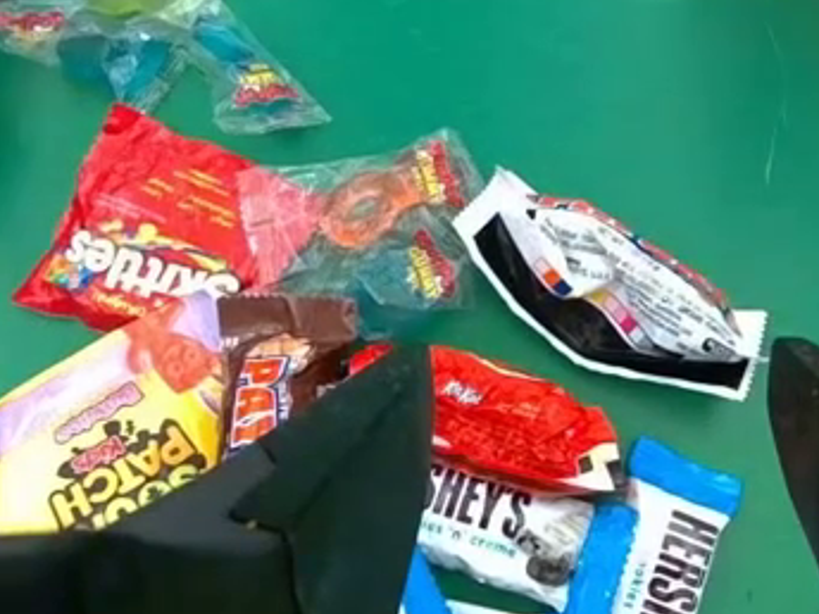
Without touching the camera, which way should the yellow packet seen at [101, 436] be moved sideways so that it's centred horizontally in the frame?
(A) right
(B) left
(A) right
For the gripper to move toward the yellow packet seen at [101, 436], is the correct image-space direction up or down?
(A) up
(B) down
(B) down
